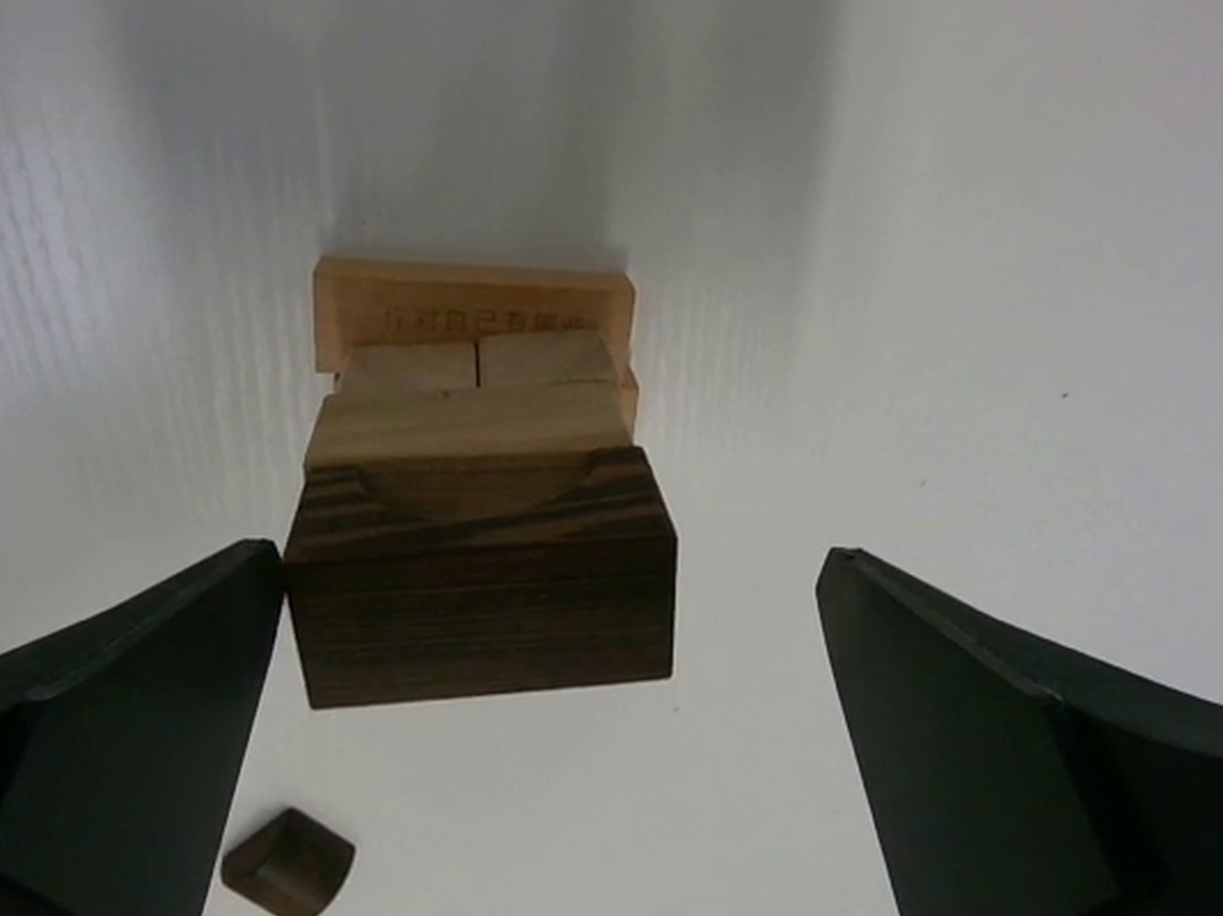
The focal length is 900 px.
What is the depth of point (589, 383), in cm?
18.7
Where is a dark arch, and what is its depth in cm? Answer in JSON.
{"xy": [479, 578], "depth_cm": 13.8}
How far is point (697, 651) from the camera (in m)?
0.282
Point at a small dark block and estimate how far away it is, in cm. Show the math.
Position in the image: (287, 864)
Endpoints: (247, 837), (335, 896)
Size in pixels = sqrt((335 - 247)^2 + (896 - 837)^2) = 106 px
True size: about 3.5 cm
Depth = focal length * true size / size in pixels = 900 * 3.5 / 106 = 29.7 cm
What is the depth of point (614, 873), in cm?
32.7
